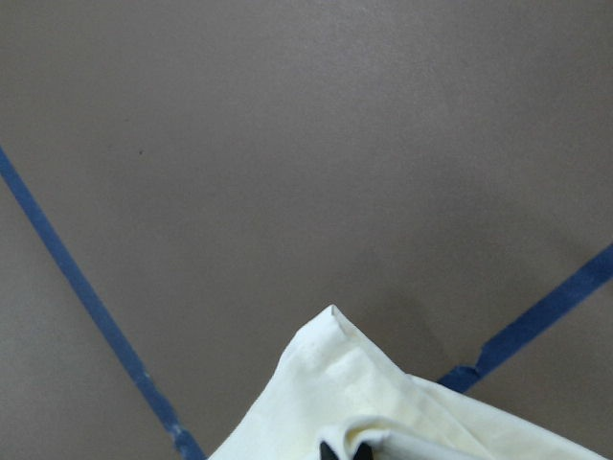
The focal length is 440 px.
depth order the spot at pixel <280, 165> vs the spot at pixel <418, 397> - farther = spot at pixel <280, 165>
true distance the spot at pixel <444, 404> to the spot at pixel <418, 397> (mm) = 11
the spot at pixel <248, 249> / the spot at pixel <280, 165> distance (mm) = 44
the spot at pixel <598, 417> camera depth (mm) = 169
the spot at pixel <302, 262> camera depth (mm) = 209
